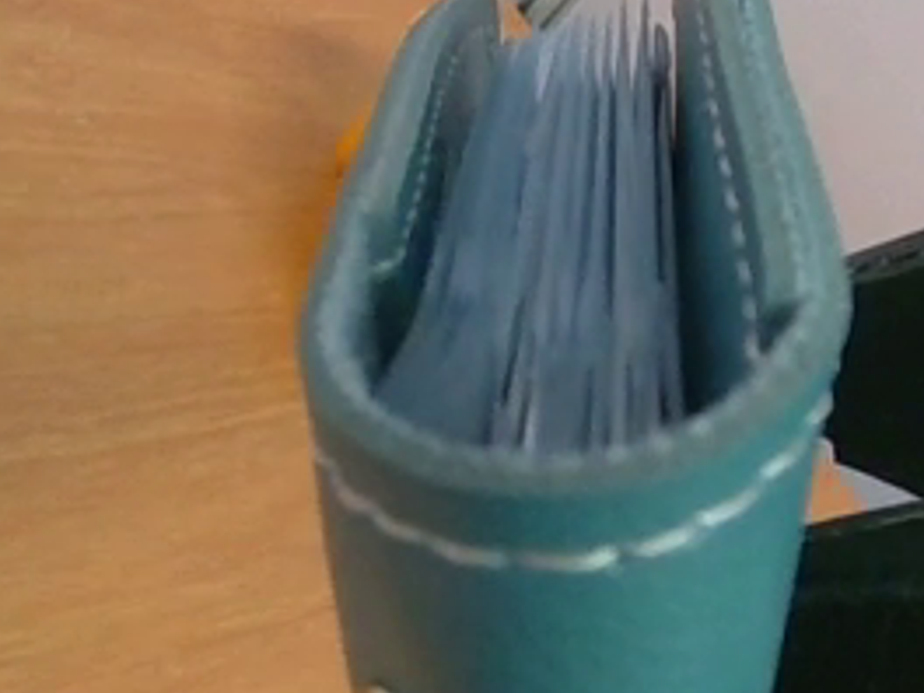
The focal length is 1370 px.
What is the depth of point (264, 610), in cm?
48.0
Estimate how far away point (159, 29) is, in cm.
65.6
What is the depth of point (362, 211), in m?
0.062
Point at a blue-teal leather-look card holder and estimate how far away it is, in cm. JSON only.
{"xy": [565, 610], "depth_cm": 4.9}
